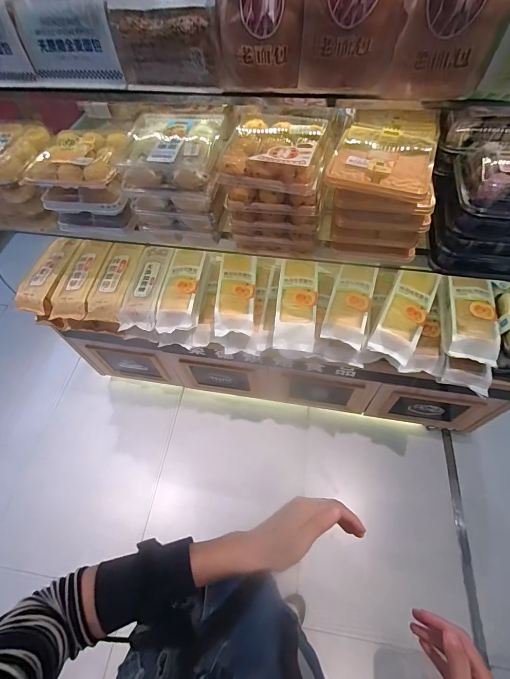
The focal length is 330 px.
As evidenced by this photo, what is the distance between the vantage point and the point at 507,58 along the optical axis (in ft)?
1.589

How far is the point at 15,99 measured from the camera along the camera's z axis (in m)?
0.965

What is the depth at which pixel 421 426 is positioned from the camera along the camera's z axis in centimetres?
144.7

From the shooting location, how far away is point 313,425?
1.486m

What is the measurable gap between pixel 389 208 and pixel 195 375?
1.008 metres

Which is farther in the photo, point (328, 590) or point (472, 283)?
point (328, 590)

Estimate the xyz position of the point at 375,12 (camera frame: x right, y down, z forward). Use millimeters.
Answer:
(175, -478, 484)

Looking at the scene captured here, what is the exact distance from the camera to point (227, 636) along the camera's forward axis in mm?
439

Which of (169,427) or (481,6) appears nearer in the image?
(481,6)

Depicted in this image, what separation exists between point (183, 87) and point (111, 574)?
0.778m

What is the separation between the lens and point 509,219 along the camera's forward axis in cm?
61.9

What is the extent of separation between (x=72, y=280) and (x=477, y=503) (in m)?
1.679

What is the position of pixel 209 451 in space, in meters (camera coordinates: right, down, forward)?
(-0.207, 0.512, 1.512)

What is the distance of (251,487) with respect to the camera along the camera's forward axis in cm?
147.8

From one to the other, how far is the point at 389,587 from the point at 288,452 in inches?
22.99

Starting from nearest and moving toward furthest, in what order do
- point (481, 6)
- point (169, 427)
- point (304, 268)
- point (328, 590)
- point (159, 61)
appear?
point (481, 6) < point (159, 61) < point (304, 268) < point (328, 590) < point (169, 427)

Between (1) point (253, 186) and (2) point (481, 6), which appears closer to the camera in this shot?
(2) point (481, 6)

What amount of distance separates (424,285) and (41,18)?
1.074 metres

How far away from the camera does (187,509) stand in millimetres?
1417

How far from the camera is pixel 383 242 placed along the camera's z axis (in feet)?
2.389

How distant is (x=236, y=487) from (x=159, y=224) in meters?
1.172

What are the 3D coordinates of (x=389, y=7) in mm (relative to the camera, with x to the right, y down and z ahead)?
(195, -482, 481)

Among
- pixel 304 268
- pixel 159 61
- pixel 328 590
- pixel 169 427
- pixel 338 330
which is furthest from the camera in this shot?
pixel 169 427
